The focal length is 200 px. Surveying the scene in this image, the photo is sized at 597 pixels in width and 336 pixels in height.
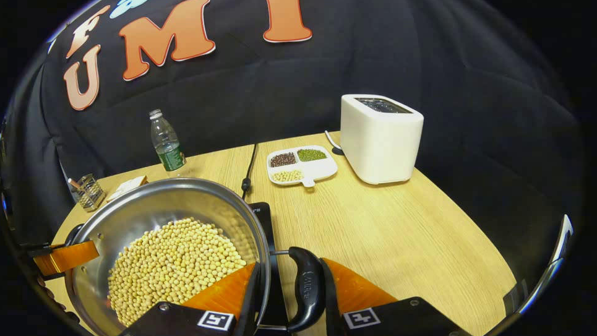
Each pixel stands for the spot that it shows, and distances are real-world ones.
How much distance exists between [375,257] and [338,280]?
0.17 m

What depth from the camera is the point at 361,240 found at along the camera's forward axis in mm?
263

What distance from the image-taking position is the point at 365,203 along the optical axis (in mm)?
330

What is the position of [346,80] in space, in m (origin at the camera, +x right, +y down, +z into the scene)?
(0.162, -0.330, 0.588)

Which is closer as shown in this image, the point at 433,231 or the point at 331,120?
the point at 433,231

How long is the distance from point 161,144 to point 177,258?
31.8 centimetres

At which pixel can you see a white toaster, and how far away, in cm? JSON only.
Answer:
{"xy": [380, 137], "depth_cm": 29.8}

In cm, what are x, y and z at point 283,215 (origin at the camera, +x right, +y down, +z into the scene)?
(-2.6, 9.2, 32.8)

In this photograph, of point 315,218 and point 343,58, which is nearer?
point 315,218

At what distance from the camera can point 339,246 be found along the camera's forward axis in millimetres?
258

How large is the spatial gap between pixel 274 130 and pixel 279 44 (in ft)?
1.08

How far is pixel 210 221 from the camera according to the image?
0.698 feet

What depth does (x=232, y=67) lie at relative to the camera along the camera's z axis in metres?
0.50

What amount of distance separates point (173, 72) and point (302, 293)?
0.69m

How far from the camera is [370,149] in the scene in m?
0.32

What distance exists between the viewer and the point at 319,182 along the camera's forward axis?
15.62 inches

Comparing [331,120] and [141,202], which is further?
[331,120]

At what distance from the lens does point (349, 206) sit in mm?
328
